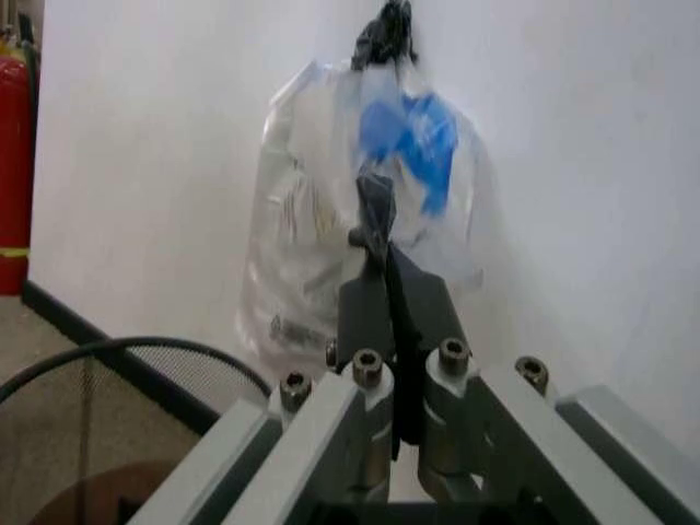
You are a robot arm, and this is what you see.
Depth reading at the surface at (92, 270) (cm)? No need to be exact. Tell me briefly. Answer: Close to 77 cm.
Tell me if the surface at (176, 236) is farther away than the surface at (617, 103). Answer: Yes.
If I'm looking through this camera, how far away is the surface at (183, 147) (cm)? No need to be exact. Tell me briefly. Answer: Close to 66 cm.
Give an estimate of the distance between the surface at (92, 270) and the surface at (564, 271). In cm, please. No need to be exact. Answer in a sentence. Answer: It's about 90 cm.
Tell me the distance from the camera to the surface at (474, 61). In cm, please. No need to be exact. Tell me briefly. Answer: Close to 48 cm.
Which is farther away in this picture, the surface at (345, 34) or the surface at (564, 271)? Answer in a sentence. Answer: The more distant is the surface at (345, 34).
